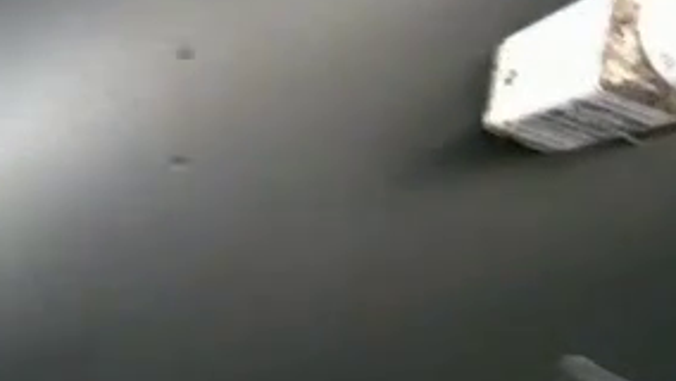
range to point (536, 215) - 37.3 cm
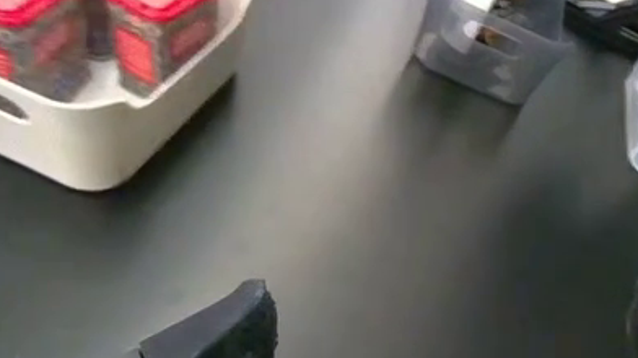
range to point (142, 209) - 35.2 cm
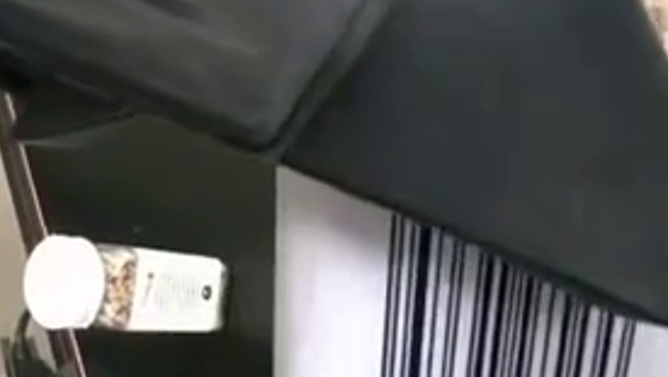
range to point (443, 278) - 8.0 cm
